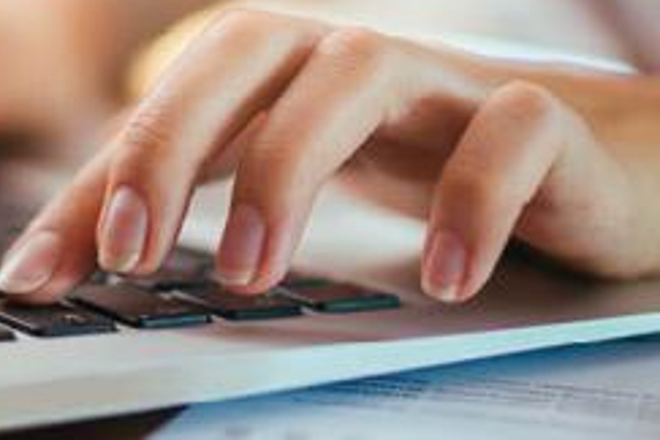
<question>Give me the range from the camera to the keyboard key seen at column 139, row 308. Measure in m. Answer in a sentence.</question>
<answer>The keyboard key seen at column 139, row 308 has a depth from the camera of 0.327 m.</answer>
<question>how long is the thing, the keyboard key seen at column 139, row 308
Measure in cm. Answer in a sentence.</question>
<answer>The object referred to as the keyboard key seen at column 139, row 308 is roughly 2.0 cm long.</answer>
